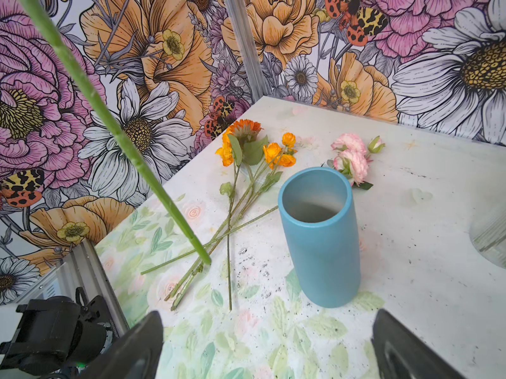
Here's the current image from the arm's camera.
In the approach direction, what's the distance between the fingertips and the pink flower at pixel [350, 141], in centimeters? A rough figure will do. 40 centimeters.
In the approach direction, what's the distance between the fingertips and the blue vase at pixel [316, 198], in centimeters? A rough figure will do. 15 centimeters.
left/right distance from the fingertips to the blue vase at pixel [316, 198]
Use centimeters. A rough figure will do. 6 centimeters right.
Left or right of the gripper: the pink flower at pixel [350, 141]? It's right for the pink flower at pixel [350, 141].
